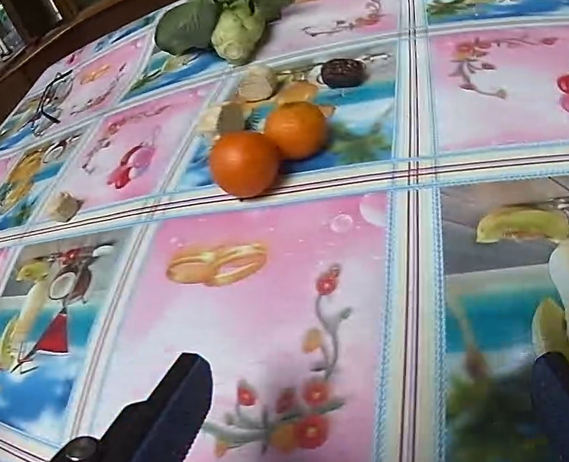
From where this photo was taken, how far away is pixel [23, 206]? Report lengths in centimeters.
roughly 33.1 centimeters
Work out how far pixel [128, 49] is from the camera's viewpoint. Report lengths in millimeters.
roughly 460 millimeters
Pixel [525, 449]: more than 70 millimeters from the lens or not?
yes
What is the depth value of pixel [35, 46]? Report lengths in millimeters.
roughly 1271 millimeters
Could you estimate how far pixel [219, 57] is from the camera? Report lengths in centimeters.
roughly 36.3 centimeters
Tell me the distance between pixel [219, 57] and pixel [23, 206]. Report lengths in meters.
roughly 0.210 meters
